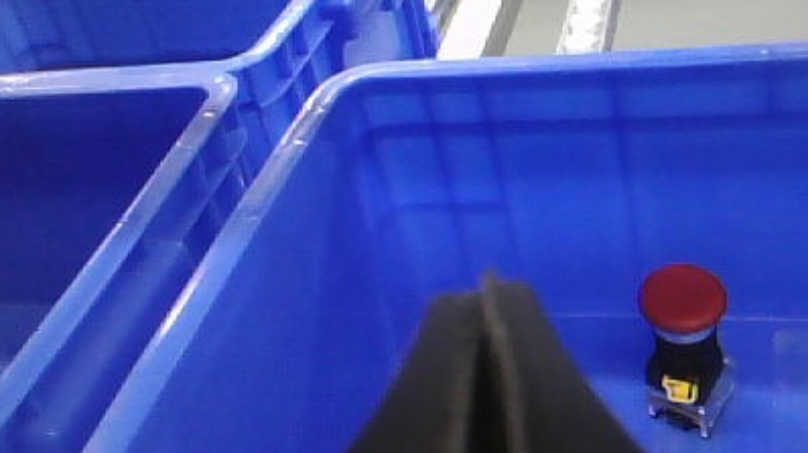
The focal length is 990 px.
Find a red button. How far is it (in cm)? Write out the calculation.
Location: (683, 295)
Edge pixels: (640, 298), (725, 298)
Size in the image = 725 - 640 = 85 px
Real size ≈ 3.7 cm
Distance = focal length * real size / size in the image = 990 * 3.7 / 85 = 43.1 cm
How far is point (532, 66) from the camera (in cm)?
46.5
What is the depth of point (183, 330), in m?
0.35
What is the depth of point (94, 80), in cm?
53.8
